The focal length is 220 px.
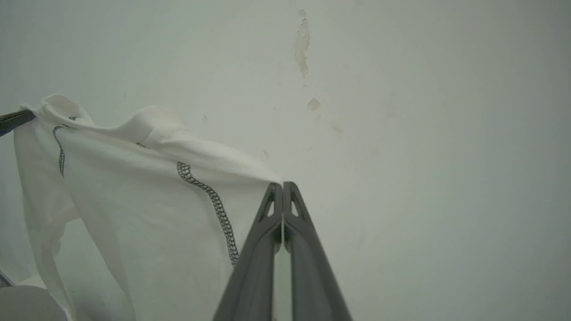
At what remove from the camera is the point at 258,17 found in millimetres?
387

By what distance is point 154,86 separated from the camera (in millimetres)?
462

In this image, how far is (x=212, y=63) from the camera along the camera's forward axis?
41.9 cm

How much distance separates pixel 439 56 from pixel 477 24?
0.222ft

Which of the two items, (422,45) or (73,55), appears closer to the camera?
(422,45)

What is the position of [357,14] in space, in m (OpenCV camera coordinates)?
(0.116, -0.232, 0.342)

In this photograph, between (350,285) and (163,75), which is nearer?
(350,285)

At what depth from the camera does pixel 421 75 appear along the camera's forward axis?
32.1 centimetres

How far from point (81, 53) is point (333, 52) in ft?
2.004

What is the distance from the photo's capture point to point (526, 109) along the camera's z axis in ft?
0.929

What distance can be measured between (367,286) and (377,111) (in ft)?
0.883

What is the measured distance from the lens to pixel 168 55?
0.448m

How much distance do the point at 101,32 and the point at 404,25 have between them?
2.118 feet

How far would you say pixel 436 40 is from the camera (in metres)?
0.313

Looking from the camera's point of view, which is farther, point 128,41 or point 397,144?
point 128,41

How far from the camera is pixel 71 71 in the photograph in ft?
1.746

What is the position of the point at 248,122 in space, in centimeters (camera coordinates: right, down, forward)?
(-6.7, -7.0, 40.6)

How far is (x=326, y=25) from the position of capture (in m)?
0.356

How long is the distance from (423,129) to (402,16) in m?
0.177

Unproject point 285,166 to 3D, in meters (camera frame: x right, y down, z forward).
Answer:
(0.001, 0.012, 0.391)

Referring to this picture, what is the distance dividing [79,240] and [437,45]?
0.835 m
